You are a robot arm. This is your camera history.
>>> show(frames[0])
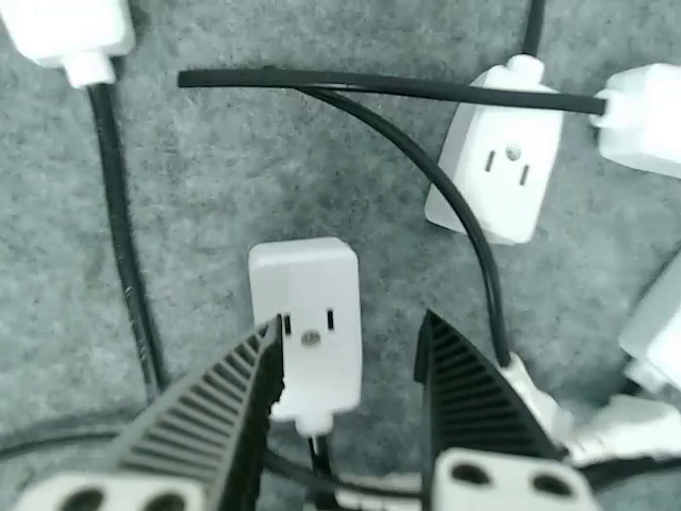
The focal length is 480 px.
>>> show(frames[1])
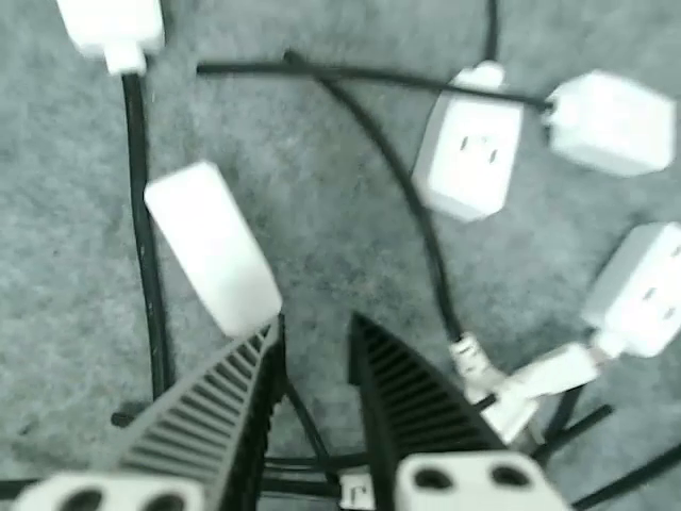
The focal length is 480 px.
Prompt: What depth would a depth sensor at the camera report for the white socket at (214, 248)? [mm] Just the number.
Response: 148

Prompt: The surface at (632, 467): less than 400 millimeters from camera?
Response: Yep.

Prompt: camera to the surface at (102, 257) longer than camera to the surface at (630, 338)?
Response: Nope.

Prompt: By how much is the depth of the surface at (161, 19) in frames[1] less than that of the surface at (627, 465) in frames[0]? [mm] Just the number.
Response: 24

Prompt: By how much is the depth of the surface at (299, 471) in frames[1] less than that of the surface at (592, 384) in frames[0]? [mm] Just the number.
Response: 30

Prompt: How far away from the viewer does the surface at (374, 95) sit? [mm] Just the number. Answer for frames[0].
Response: 154

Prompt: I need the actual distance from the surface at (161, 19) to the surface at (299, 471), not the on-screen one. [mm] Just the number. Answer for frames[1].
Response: 151

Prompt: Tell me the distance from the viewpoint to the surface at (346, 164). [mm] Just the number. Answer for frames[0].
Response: 158

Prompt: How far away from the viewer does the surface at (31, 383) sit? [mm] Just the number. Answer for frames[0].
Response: 159

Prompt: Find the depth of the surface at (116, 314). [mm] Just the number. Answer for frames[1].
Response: 157

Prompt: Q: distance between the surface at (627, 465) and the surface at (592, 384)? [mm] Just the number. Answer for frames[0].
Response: 31

